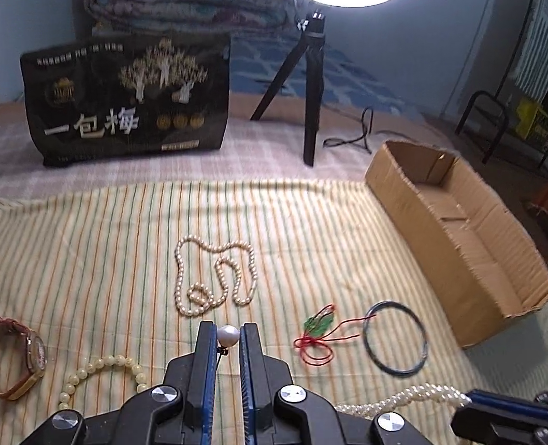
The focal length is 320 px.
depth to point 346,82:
847 mm
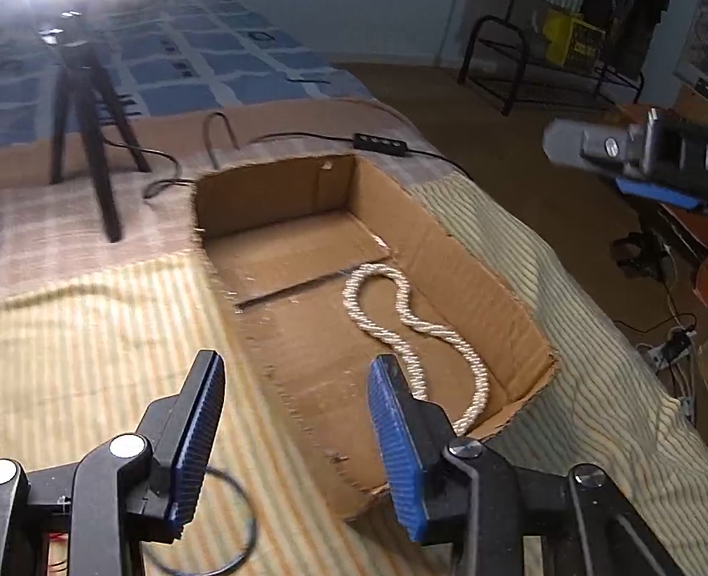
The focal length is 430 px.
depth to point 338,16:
1617 mm
